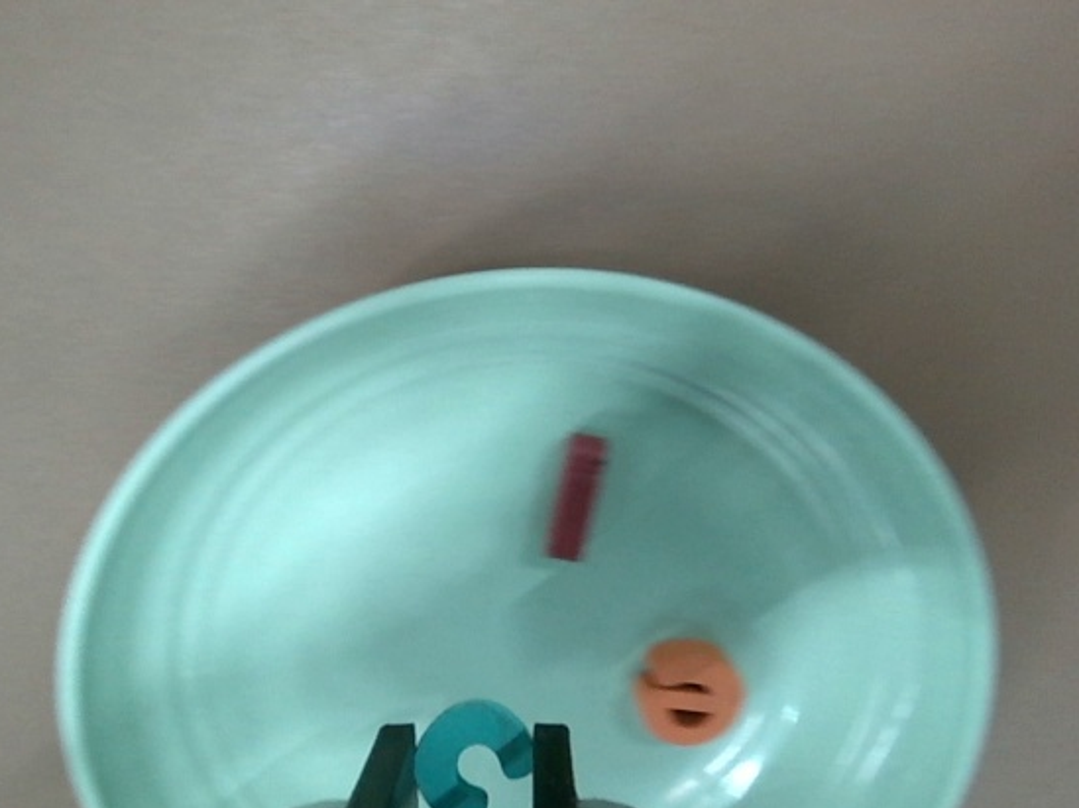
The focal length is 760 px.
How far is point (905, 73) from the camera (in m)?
0.15
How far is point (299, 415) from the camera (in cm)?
15.2
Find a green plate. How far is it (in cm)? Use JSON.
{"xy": [278, 592], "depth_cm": 17.2}
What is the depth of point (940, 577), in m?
0.16
